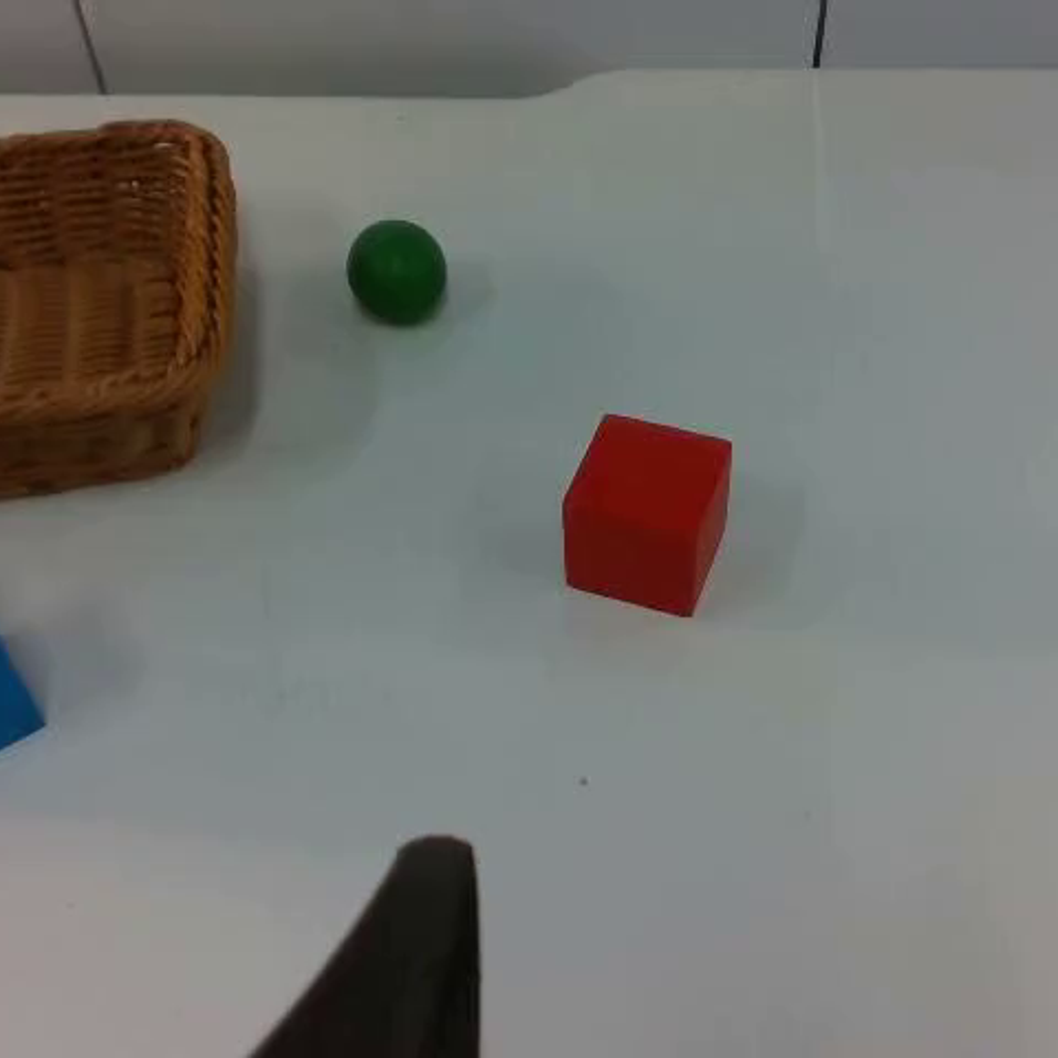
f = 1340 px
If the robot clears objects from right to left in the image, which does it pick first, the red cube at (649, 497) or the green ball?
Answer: The red cube.
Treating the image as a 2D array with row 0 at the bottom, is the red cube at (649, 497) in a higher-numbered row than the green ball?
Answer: No.
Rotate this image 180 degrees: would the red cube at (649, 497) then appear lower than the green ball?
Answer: No.
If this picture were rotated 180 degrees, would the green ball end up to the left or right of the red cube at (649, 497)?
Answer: Right.
